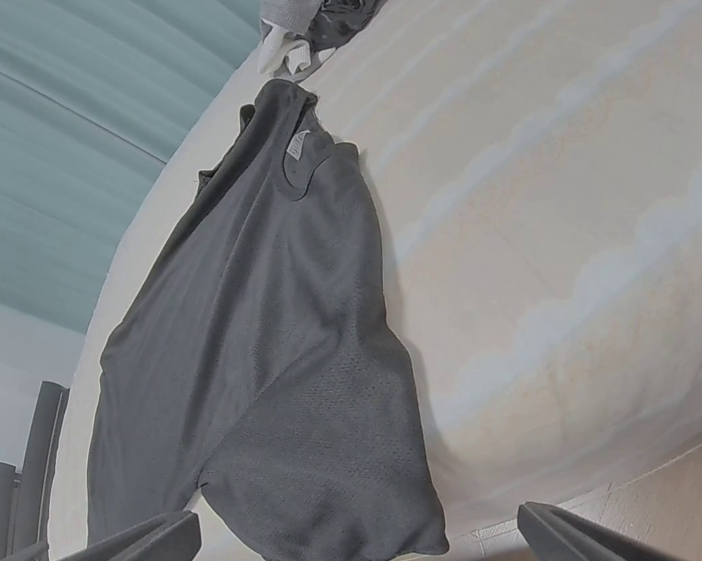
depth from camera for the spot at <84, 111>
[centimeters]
136.7 cm

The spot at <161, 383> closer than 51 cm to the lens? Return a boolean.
true

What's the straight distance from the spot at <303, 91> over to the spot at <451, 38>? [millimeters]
177 mm

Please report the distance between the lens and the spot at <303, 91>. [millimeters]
363 mm

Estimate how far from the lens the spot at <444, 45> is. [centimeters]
24.2 cm

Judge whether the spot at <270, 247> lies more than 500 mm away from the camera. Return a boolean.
false

